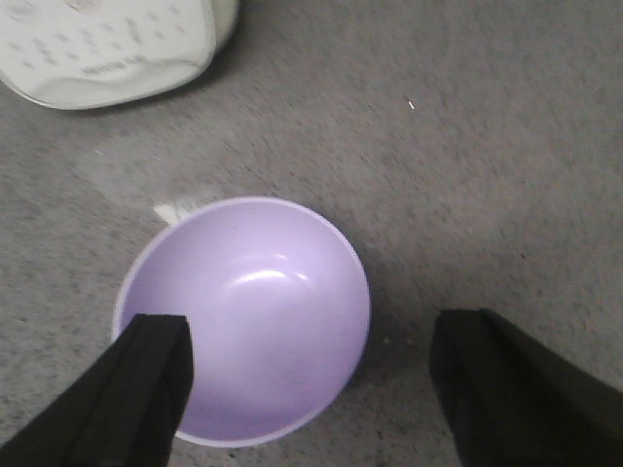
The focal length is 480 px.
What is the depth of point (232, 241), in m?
0.29
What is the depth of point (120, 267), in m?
0.32
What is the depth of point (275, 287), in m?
0.29
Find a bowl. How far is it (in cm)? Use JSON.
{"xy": [267, 282], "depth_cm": 29.5}
